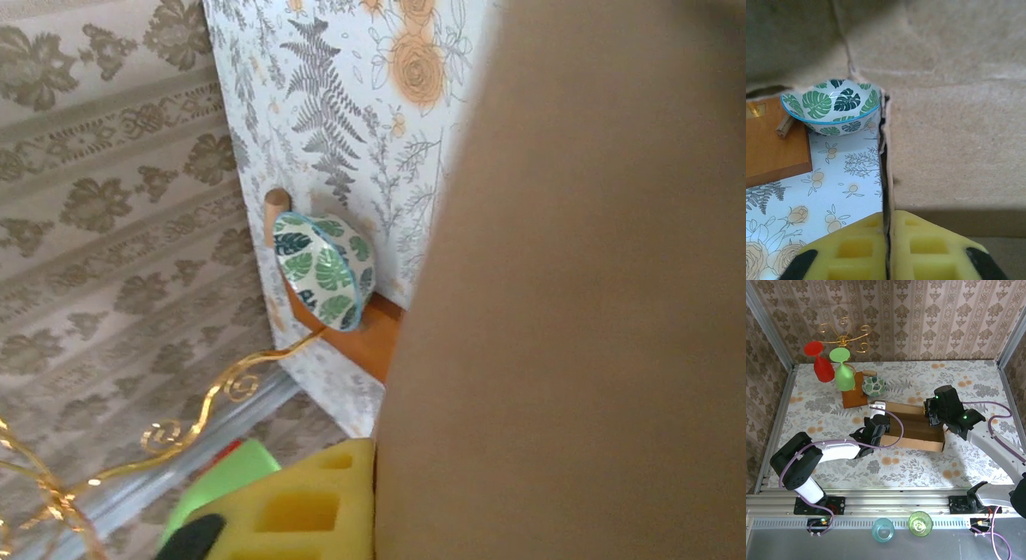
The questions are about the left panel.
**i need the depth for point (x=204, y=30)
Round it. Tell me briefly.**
The estimated depth of point (x=204, y=30) from the camera is 47 cm.

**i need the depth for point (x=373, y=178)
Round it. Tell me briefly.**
The estimated depth of point (x=373, y=178) from the camera is 38 cm.

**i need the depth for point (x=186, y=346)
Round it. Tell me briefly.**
The estimated depth of point (x=186, y=346) from the camera is 71 cm.

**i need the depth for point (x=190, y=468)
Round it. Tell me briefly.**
The estimated depth of point (x=190, y=468) from the camera is 82 cm.

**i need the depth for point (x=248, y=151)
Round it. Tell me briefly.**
The estimated depth of point (x=248, y=151) from the camera is 53 cm.

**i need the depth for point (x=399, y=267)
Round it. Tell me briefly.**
The estimated depth of point (x=399, y=267) from the camera is 42 cm.

